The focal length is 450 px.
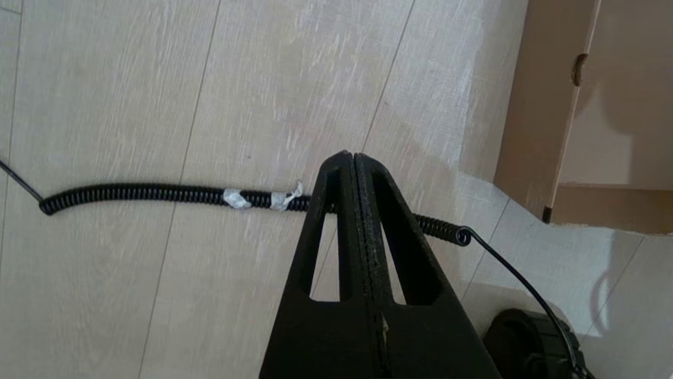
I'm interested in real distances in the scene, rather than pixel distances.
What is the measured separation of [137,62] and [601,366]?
78.9cm

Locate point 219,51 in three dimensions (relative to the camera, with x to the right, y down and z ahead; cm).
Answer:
(-13.7, -16.1, 51.1)

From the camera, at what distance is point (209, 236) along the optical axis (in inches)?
23.07

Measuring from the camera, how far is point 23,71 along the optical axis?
0.501 metres

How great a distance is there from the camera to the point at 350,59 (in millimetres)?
525

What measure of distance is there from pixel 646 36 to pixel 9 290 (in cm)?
88.4

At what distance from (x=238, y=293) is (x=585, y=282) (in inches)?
19.44

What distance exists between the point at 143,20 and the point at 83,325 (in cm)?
43.4

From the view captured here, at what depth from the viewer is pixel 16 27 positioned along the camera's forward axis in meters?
0.485

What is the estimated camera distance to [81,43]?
496 millimetres

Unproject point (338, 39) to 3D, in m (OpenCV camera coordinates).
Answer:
(0.002, -0.174, 0.517)

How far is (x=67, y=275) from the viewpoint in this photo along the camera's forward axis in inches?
23.31

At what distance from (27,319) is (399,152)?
57.4 centimetres

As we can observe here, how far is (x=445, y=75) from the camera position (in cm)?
53.9

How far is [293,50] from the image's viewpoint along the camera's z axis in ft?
1.696

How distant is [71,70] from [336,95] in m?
0.314

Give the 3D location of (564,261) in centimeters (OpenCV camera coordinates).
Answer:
(31.7, 10.1, 63.6)

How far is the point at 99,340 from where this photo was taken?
63.0cm
